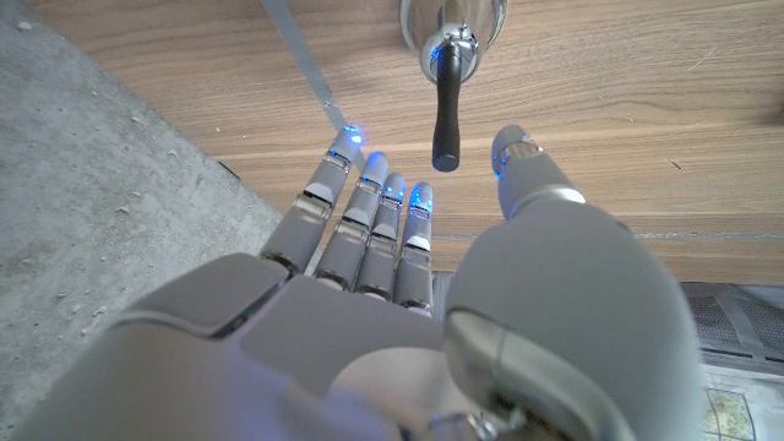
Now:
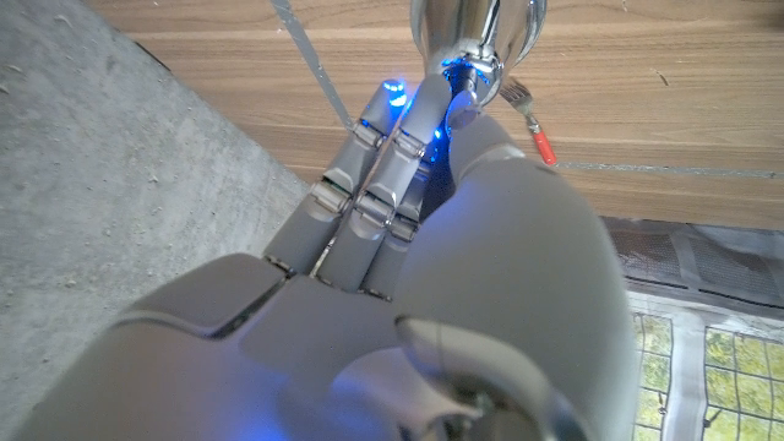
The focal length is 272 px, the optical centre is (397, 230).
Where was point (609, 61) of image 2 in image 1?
[623, 155]
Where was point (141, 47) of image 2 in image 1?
[222, 164]
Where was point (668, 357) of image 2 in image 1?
[751, 440]
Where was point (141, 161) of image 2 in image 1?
[210, 256]
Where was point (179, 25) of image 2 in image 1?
[257, 148]
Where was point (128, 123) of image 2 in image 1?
[204, 225]
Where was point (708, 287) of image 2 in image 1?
[775, 354]
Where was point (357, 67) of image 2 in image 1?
[399, 169]
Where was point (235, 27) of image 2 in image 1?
[303, 148]
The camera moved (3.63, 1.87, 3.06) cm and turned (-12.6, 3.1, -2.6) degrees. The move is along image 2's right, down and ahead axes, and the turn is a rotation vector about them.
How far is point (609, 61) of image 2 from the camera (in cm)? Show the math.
Same point in image 1: (623, 155)
Lens distortion: small, but non-square pixels can throw off triangulation
Depth ~ 26.6 cm
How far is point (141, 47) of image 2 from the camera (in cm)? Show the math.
Same point in image 1: (222, 164)
Lens distortion: small, but non-square pixels can throw off triangulation
Depth ~ 34.2 cm
